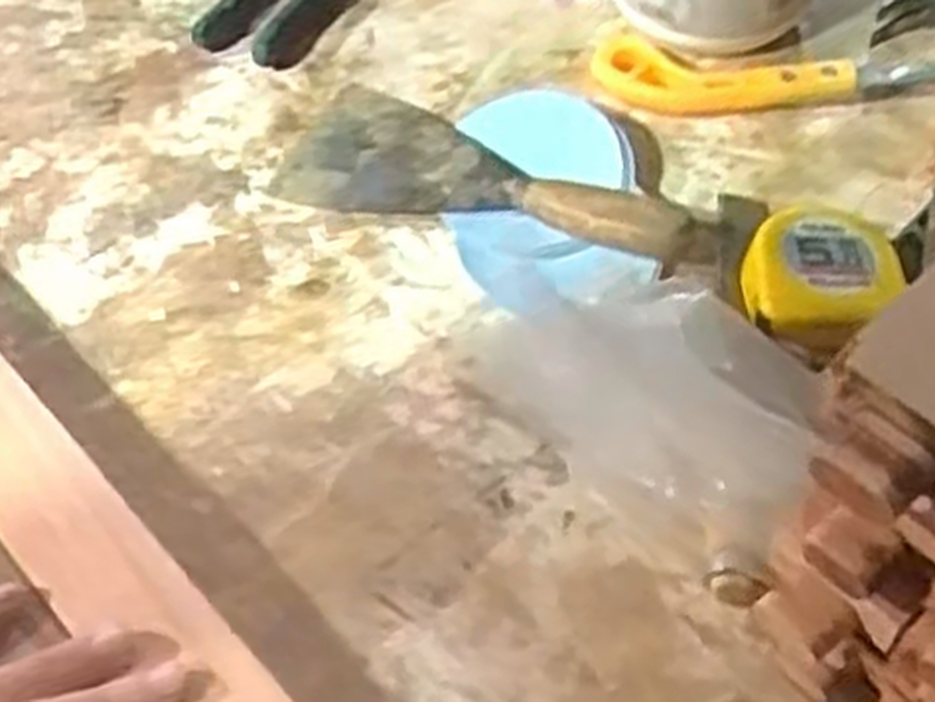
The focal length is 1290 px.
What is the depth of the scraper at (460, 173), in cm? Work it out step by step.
Endpoints: (280, 161), (717, 231)
Actual size: about 21.2 cm
Size in pixels = sqrt((717 - 280)^2 + (231 - 161)^2) = 443 px
Distance = focal length * actual size / size in pixels = 1290 * 21.2 / 443 = 61.7 cm
